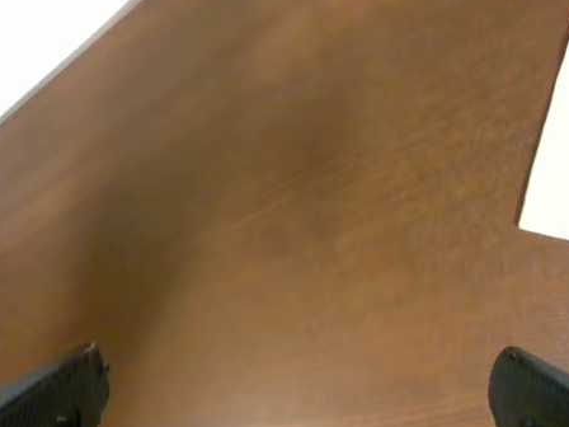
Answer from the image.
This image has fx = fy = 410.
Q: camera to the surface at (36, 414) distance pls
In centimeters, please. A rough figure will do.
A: Roughly 7 cm.
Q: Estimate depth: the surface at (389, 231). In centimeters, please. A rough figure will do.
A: Roughly 26 cm.
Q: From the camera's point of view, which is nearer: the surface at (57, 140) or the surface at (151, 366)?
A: The surface at (151, 366).
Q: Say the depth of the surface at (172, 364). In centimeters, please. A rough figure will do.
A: Roughly 35 cm.
